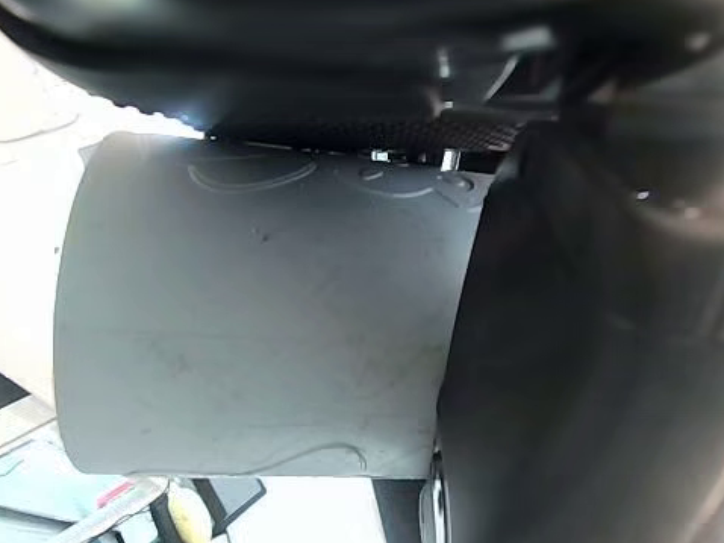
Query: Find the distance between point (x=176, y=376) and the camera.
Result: I'd say 7.2 cm.
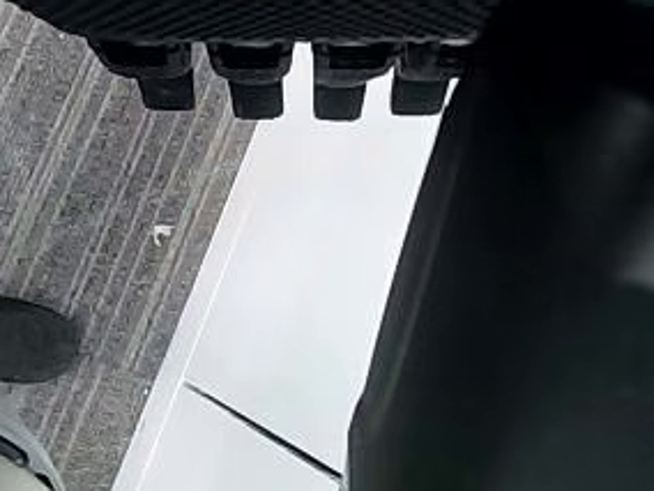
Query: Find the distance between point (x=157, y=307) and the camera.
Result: I'd say 63.3 cm.
